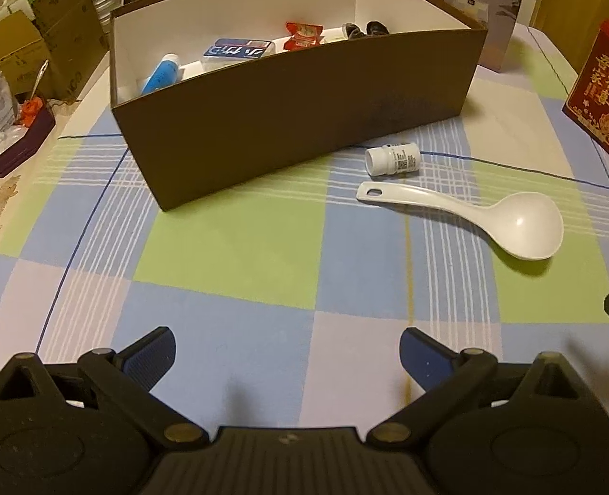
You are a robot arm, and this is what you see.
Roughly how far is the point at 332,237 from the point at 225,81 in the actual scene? About 14.3 centimetres, straight-line.
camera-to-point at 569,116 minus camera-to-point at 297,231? By about 9.5 centimetres.
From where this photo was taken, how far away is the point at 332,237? The point at 332,237 sits about 28.1 centimetres away.
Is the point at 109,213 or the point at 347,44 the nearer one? The point at 347,44 sits closer.
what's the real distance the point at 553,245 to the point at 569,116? It comes to 29.6 centimetres.
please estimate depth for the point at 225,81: Its depth is about 21.9 centimetres.
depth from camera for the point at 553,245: The camera is 23.6 centimetres from the point at 553,245.
